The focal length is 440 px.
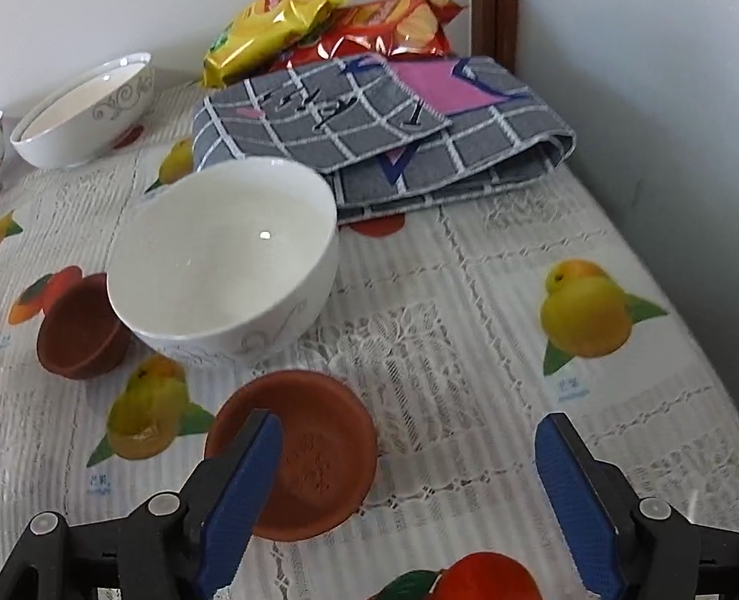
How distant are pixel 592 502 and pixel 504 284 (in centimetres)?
17.6

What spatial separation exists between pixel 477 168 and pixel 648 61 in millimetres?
232

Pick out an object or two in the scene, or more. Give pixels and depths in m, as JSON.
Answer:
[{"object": "folded checked cloth", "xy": [378, 131], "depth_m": 0.296}, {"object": "large white bowl", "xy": [84, 113], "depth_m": 0.339}]

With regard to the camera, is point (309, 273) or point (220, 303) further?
point (220, 303)

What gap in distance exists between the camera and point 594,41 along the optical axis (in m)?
0.362

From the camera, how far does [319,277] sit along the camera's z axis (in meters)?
0.189

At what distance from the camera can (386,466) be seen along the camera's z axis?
183 millimetres

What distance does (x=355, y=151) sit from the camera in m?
0.283

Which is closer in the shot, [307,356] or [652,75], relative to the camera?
[307,356]

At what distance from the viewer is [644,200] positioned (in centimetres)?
37.1

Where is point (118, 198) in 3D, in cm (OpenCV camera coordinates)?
(-22.7, -9.0, 34.5)

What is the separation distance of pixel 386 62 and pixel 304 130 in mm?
98

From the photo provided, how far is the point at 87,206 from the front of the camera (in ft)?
1.135

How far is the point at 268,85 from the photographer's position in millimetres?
340

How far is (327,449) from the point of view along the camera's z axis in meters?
0.174

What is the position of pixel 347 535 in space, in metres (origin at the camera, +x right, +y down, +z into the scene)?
(-0.011, 0.098, 0.166)

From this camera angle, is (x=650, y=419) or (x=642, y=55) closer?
(x=650, y=419)

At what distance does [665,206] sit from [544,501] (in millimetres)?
322
